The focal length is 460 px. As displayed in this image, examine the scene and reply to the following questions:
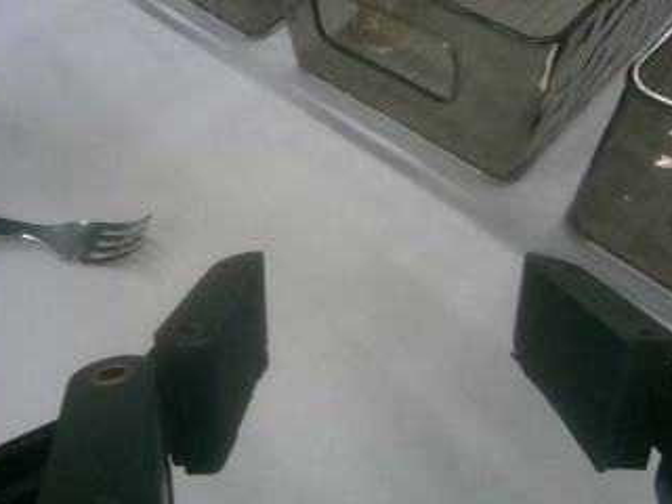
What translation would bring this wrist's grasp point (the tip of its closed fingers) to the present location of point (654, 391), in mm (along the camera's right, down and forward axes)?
(35, 14, -46)

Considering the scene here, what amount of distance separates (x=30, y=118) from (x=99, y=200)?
9.4 cm

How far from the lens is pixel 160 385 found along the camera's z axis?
0.222ft

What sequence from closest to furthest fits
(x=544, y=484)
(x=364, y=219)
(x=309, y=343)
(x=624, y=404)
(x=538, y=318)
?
(x=624, y=404) < (x=538, y=318) < (x=544, y=484) < (x=309, y=343) < (x=364, y=219)

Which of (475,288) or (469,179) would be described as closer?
(475,288)

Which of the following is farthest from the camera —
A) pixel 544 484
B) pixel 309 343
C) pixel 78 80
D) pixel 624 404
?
pixel 78 80

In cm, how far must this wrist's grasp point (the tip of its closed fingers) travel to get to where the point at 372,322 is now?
7.9

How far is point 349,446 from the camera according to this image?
0.17 metres

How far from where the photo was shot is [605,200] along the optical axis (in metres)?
0.17

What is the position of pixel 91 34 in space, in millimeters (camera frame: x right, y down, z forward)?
(-171, -152, 323)

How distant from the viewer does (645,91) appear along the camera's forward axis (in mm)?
127

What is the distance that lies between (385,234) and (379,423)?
82 mm

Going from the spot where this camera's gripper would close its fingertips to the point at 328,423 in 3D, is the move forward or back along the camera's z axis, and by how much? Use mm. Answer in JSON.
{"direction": "forward", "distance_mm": 60}

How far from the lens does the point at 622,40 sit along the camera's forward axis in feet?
0.65

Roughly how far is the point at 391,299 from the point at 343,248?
0.03m

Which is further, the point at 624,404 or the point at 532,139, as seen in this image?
the point at 532,139

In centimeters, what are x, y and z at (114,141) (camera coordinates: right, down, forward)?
(-12.7, -6.4, 26.6)

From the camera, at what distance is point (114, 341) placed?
7.96 inches

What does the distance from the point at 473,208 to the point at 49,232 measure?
21.0cm

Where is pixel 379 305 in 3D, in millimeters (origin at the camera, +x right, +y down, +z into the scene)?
(18, 22, 191)

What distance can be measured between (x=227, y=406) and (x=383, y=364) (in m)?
0.11

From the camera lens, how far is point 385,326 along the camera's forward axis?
18.7cm

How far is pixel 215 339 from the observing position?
6.8cm

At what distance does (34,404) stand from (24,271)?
7.0 cm

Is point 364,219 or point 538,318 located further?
point 364,219

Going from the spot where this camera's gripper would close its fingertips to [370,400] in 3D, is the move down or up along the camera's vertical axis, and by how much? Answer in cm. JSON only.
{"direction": "down", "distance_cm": 5.0}

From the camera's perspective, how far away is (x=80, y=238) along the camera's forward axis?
0.23 m
